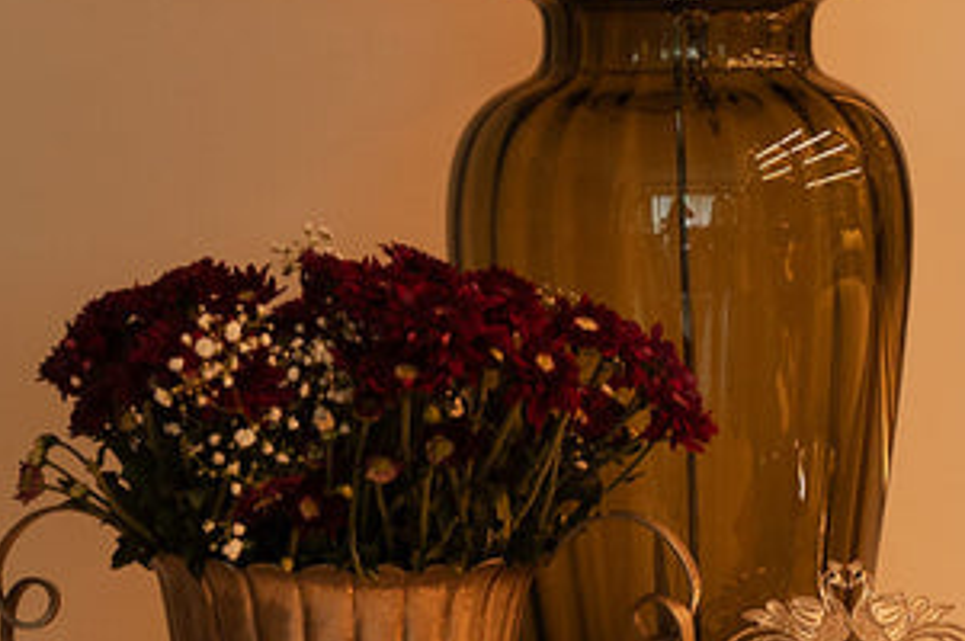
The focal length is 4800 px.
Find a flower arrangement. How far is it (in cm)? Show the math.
Position in the image: (354, 411)
Edge pixels: (40, 437), (700, 405)
Span in pixels = sqrt((700 - 40)^2 + (437 - 405)^2) = 661 px
True span: about 23.2 cm
Distance from the camera = focal length * true span / span in pixels = 4800 * 23.2 / 661 = 168.5 cm
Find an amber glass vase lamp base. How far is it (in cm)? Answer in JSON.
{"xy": [748, 299], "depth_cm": 181.2}
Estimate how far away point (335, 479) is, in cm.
168.0
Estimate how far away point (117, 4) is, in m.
2.048
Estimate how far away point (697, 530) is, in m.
1.818
